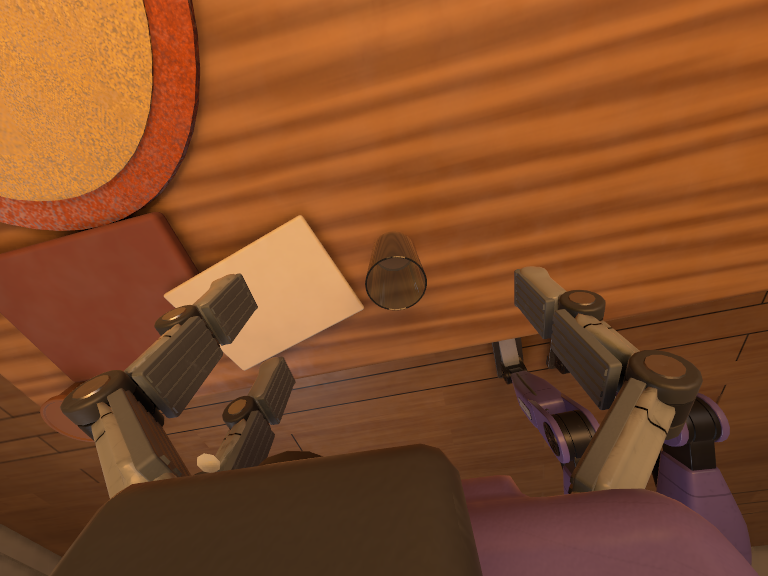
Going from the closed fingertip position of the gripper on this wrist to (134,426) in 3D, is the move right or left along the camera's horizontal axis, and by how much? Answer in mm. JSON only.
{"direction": "left", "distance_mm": 58}

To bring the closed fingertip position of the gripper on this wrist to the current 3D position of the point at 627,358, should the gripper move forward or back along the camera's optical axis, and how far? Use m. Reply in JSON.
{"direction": "back", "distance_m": 0.065}

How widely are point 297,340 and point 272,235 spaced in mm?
165

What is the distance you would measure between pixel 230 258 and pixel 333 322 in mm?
162

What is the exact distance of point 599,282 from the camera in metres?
0.42

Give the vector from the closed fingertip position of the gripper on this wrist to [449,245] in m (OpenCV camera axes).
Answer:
(0.085, -0.068, 0.239)

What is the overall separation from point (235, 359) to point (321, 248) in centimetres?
22.7

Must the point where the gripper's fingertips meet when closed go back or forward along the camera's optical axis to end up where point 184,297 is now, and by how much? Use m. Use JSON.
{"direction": "forward", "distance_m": 0.240}

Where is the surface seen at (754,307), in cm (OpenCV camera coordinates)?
(124.8, 6.6, 99.2)

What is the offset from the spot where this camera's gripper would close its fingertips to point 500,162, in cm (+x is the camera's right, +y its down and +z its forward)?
(13.4, -15.8, 19.0)

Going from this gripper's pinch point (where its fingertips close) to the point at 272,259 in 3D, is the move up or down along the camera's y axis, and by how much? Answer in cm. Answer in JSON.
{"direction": "up", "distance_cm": 4.9}

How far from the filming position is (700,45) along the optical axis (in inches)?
11.48

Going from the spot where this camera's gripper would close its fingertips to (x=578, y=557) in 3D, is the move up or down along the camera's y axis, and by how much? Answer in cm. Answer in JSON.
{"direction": "down", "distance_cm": 1.7}

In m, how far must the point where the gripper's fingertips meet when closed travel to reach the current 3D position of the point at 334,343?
0.34

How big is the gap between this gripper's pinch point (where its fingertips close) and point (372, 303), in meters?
0.28

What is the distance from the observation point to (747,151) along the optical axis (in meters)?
0.34

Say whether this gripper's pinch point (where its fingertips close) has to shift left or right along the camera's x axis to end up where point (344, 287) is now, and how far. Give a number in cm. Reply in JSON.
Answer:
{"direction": "left", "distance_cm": 5.7}

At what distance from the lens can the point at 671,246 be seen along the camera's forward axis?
0.40 metres

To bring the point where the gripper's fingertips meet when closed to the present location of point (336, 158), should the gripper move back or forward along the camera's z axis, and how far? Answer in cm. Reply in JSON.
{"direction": "forward", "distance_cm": 18.7}

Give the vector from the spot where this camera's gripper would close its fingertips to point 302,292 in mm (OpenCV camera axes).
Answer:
(-115, -5, 256)
